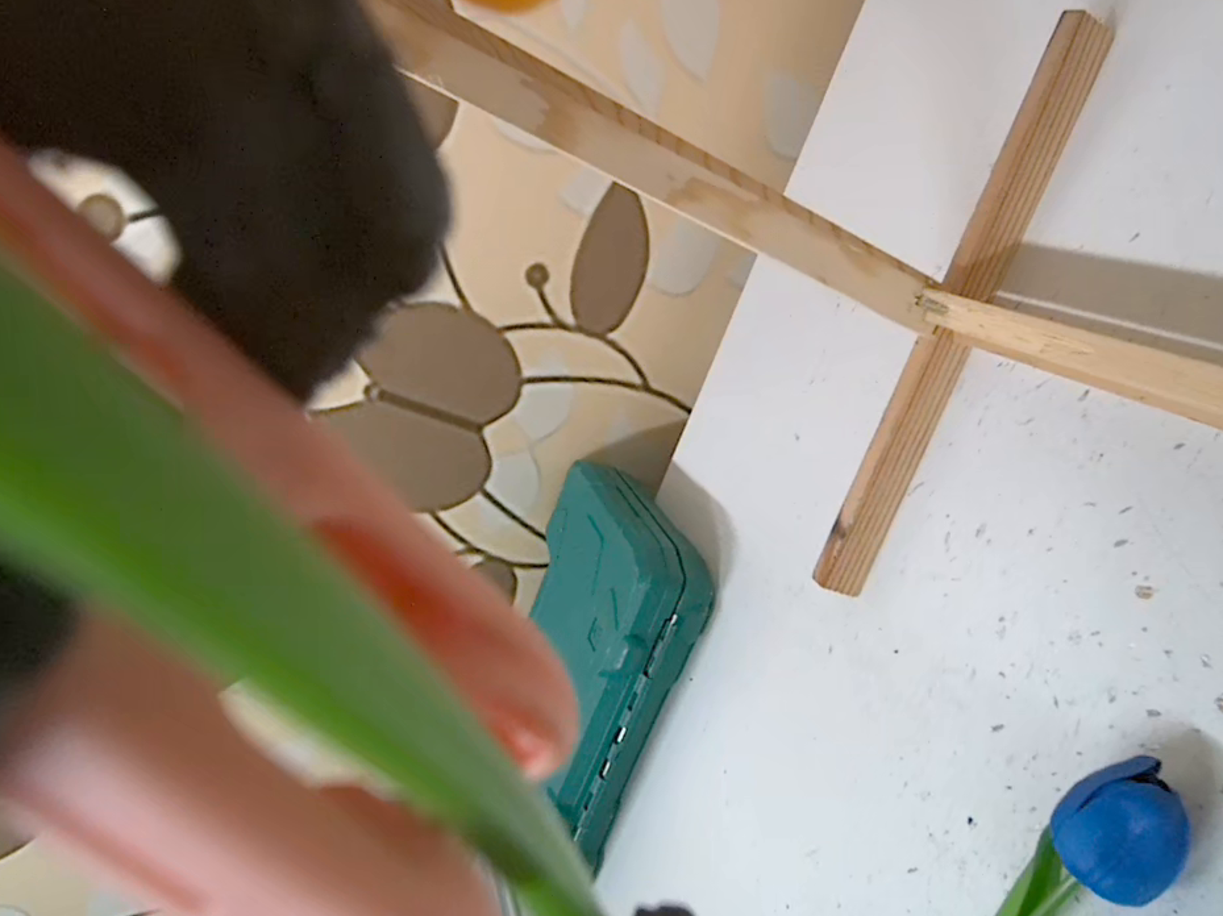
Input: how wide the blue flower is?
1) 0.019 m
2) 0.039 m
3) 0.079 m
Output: 2
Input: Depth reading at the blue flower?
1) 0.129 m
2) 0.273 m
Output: 2
